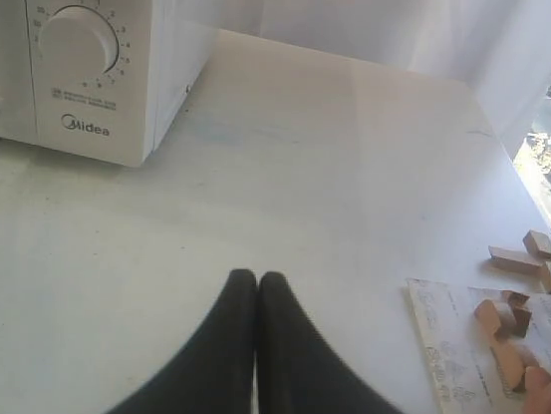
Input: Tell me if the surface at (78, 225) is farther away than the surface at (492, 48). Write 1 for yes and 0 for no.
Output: 0
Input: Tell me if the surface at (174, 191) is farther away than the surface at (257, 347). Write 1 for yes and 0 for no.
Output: 1
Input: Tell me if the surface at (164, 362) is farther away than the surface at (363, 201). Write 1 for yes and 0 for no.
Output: 0
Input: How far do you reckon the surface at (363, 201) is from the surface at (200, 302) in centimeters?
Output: approx. 19.7 cm
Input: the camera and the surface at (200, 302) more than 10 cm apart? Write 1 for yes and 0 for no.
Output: 1
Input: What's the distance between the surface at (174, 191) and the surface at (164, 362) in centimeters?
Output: approx. 16.2 cm
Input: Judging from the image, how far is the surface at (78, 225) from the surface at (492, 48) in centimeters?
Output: approx. 64.3 cm
